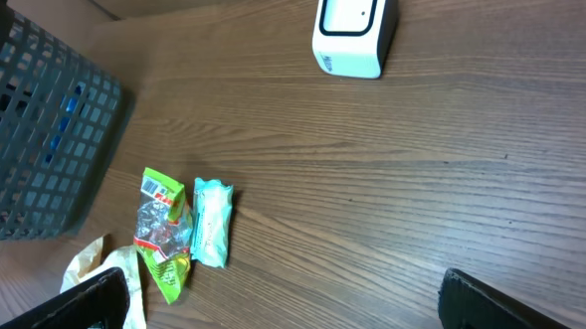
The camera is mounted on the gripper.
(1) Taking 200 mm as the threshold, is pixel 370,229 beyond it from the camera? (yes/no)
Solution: Yes
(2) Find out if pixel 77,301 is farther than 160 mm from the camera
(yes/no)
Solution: No
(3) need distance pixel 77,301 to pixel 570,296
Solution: 372 mm
